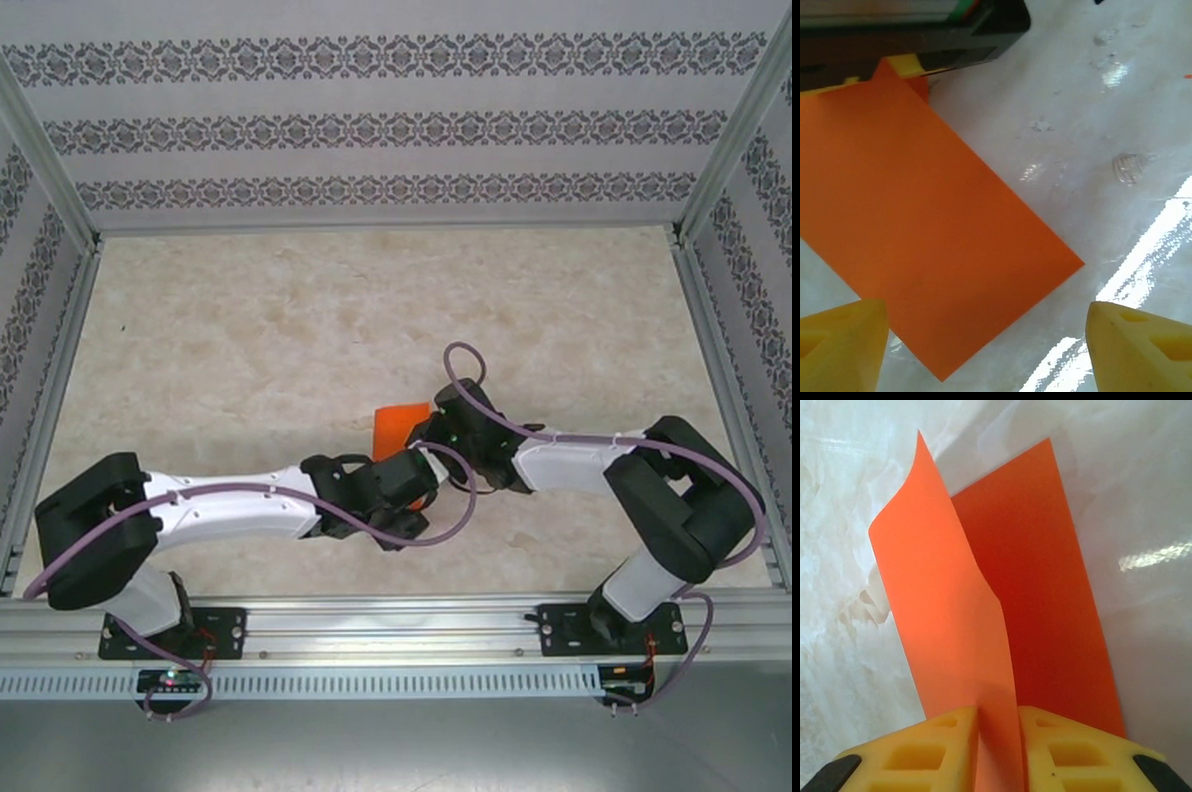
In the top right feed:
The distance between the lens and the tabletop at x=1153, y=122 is 137 mm.
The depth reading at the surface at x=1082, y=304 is 137 mm.
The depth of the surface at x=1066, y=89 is 140 mm.
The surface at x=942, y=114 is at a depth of 144 mm.
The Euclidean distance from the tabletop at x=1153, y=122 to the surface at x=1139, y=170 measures 21 mm.
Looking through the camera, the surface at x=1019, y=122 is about 141 mm away.
